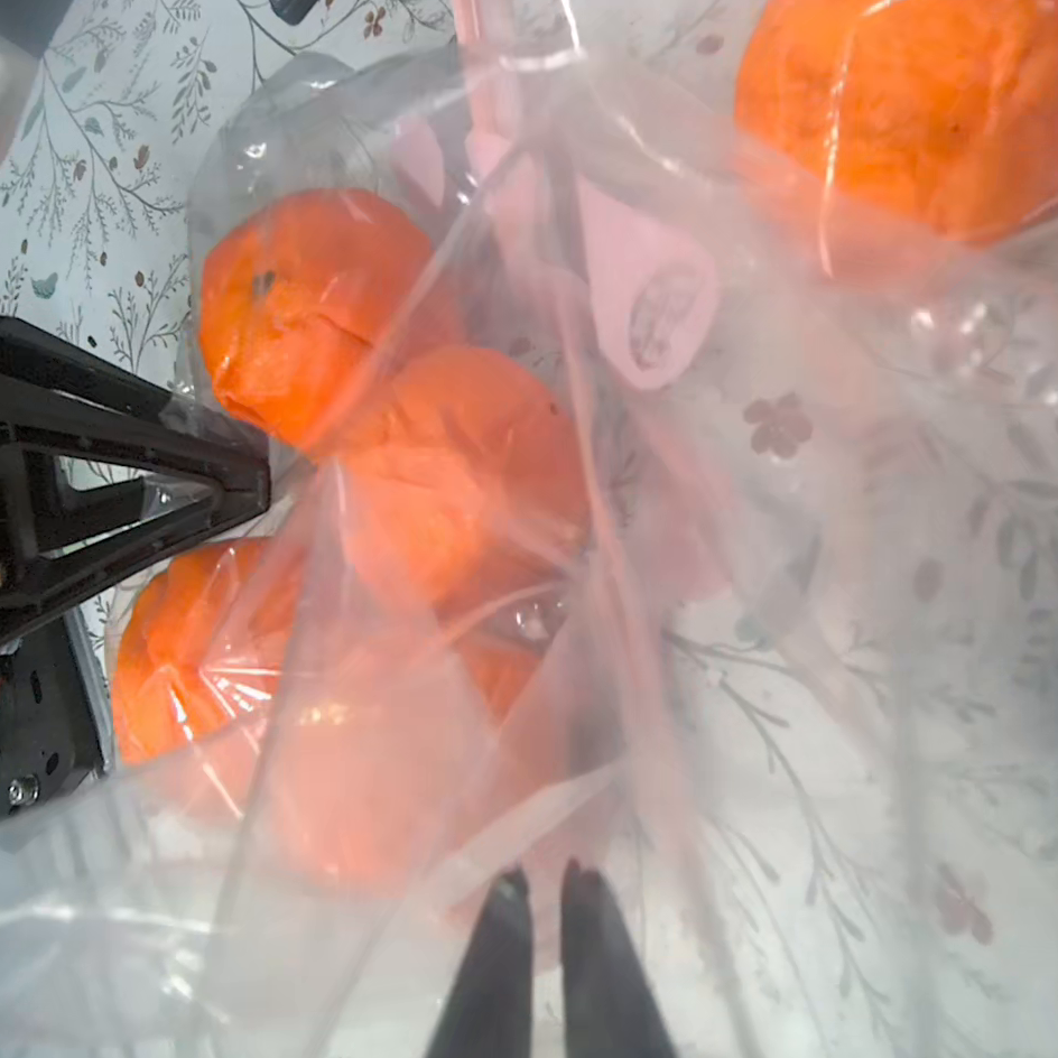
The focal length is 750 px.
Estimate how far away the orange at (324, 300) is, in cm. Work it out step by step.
Real size ≈ 6.8 cm
Edge pixels: (212, 385), (420, 229)
Size in the image = √((420 − 212)² + (385 − 229)²) = 260 px
Distance = focal length × real size / size in the image = 750 × 6.8 / 260 = 19.6 cm
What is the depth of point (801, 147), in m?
0.155
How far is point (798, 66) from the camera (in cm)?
14.8
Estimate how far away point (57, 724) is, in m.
0.322
